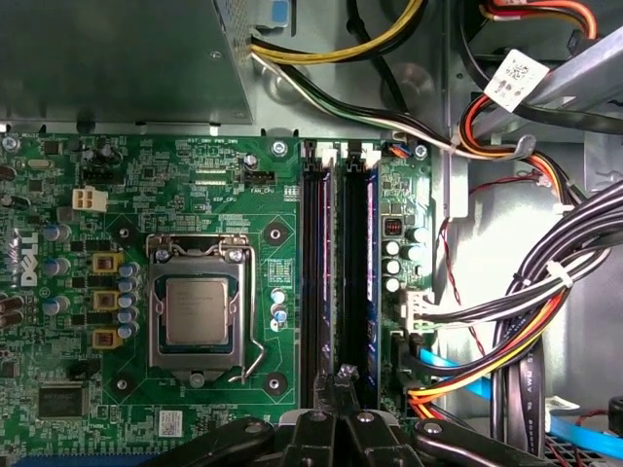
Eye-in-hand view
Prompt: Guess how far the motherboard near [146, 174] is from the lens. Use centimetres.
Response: 19.2 centimetres

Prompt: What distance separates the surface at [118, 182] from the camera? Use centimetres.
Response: 19.2 centimetres

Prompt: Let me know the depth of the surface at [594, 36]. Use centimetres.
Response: 12.7 centimetres

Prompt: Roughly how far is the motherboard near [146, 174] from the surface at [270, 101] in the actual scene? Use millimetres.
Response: 75 millimetres

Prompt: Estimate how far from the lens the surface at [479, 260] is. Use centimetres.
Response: 21.6 centimetres

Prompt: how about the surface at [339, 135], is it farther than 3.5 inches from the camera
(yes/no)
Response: yes

